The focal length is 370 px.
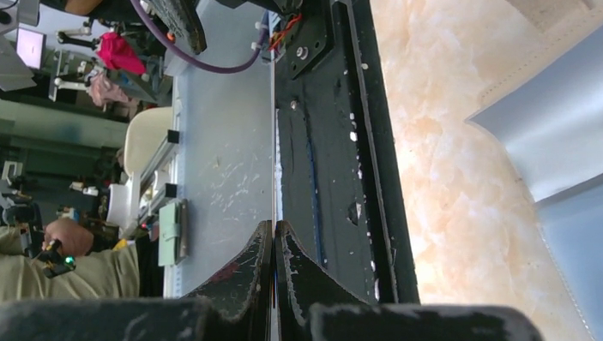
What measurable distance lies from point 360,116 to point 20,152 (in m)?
5.18

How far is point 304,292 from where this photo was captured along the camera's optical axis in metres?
0.08

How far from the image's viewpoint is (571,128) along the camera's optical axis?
17.2cm

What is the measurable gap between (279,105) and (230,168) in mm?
143

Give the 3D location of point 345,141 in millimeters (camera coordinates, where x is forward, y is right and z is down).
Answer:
(326, 38, -25)

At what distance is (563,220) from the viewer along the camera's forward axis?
6.73 inches

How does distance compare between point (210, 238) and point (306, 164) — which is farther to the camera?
point (210, 238)

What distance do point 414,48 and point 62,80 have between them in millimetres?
3653

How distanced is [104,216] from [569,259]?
3.406 ft

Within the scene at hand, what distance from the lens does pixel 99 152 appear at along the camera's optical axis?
4.79 metres

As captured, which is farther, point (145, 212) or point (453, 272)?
point (145, 212)

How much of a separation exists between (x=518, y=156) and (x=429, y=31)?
0.393ft

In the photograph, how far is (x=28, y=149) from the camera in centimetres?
428.3

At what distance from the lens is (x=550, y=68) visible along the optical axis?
0.531 feet

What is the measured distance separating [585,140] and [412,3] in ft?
0.54

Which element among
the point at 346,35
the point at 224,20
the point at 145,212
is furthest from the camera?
the point at 145,212

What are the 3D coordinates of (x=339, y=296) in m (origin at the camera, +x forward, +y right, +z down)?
(0.076, 0.008, 0.026)

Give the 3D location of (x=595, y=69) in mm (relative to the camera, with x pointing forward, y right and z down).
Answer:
(157, 121, -41)

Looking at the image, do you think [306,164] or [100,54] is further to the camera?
[100,54]

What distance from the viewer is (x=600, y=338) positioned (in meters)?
0.15

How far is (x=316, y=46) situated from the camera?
372mm

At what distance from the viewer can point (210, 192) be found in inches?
22.57

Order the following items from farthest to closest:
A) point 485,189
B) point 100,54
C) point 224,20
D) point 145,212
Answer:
point 100,54 → point 145,212 → point 224,20 → point 485,189
